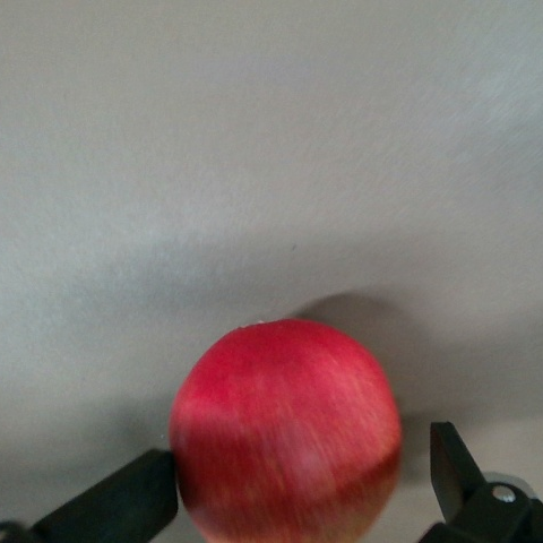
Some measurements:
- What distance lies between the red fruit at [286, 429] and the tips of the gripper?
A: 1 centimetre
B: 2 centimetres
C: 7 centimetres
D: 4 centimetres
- D: 4 centimetres
